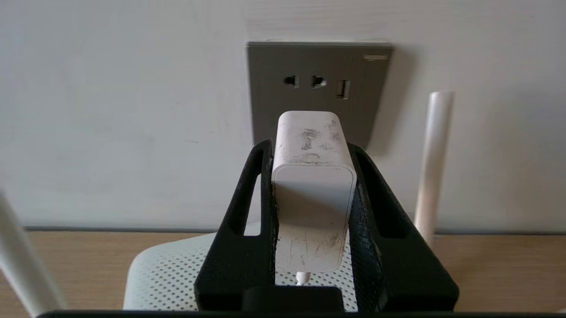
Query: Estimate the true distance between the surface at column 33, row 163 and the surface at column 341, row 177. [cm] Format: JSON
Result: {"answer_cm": 28.3}
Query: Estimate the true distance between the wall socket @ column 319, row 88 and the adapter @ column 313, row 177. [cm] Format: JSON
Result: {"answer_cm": 10.7}
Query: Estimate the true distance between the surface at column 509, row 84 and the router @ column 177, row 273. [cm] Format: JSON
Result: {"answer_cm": 29.1}
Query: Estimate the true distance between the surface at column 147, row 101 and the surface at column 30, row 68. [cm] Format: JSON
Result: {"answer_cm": 8.0}
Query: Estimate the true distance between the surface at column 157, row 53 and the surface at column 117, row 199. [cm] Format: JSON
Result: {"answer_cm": 15.9}
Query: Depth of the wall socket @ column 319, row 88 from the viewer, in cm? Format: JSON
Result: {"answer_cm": 18.8}
